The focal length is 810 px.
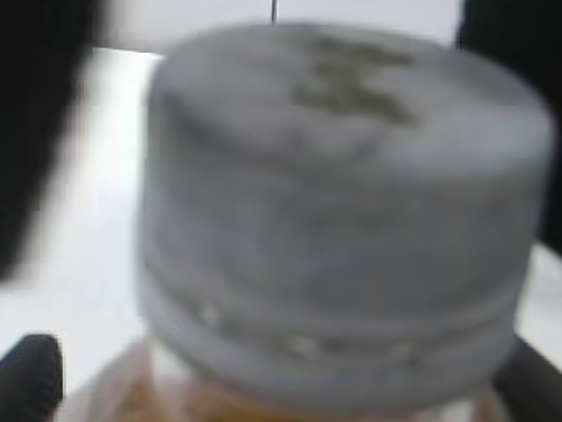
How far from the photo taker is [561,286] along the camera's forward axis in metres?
0.376

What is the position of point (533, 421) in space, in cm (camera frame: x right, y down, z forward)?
(2.9, 2.4, 9.9)

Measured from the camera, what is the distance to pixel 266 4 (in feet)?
1.997

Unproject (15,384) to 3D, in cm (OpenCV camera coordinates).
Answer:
(-3.3, 2.2, 10.2)

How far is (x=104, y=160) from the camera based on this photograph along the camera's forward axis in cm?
47.0

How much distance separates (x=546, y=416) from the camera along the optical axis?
0.096 metres

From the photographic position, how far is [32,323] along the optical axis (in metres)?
0.339

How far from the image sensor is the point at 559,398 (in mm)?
99

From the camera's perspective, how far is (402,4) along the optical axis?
587 millimetres

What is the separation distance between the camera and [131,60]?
24.27 inches

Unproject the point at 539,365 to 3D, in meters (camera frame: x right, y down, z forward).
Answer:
(0.033, 0.020, 0.109)

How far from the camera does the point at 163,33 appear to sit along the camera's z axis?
0.638 m
